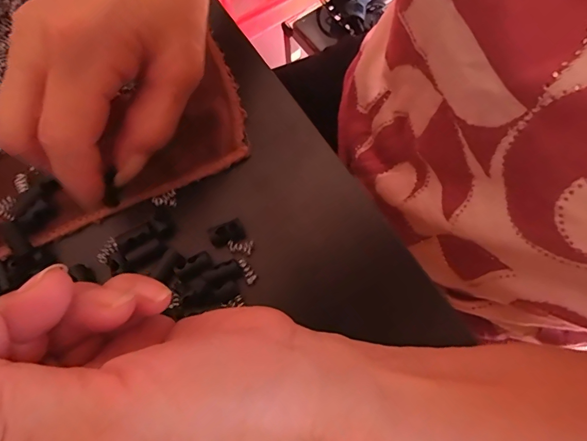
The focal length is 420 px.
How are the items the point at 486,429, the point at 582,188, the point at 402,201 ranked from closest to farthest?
the point at 486,429 → the point at 582,188 → the point at 402,201

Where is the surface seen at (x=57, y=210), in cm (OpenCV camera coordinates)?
(-12.9, -0.5, 22.8)

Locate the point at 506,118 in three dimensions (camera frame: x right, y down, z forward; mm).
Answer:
(97, -46, 189)

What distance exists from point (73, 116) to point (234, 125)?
9.2 centimetres

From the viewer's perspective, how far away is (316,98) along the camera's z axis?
1.796 ft

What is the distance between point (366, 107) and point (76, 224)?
239 millimetres

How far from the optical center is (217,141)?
0.235 meters

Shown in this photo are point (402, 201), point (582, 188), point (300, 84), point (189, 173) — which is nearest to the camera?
point (582, 188)

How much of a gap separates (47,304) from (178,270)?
0.082 metres

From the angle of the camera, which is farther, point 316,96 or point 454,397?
point 316,96

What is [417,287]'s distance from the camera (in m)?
0.415

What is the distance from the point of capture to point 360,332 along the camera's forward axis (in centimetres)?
40.7

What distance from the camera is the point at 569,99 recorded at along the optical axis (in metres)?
0.159

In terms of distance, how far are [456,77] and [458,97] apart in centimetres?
1.0

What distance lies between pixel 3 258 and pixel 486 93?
256mm

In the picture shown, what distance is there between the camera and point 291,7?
1045 millimetres

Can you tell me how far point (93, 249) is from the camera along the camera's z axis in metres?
0.235

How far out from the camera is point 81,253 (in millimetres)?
234

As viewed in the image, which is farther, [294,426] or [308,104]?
[308,104]

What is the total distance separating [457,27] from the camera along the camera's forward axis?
197 mm

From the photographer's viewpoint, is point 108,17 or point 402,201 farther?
point 402,201

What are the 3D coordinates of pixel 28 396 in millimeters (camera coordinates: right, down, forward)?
(-66, 44, 103)
